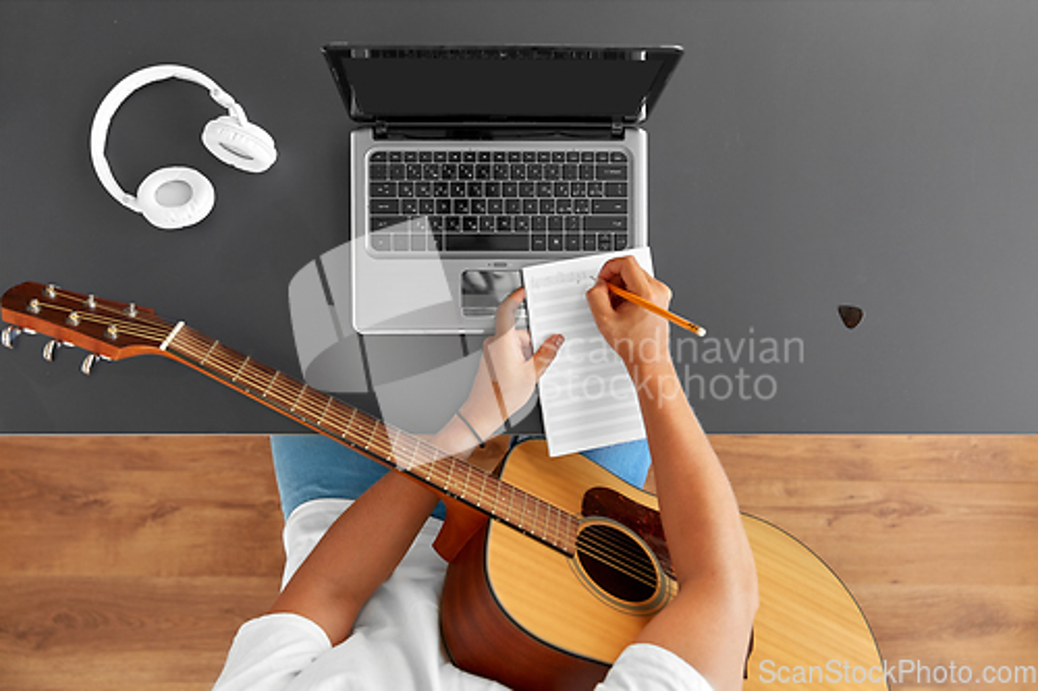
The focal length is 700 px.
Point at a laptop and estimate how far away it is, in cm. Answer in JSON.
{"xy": [488, 169], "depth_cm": 76.9}
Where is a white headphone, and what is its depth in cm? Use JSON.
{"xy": [181, 183], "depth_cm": 75.5}
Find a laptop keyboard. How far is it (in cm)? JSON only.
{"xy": [499, 200], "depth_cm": 77.2}
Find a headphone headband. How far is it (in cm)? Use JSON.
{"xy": [123, 94], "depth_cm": 75.0}
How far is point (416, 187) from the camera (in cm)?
76.7
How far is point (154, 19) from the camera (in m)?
0.78
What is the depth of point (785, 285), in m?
0.79
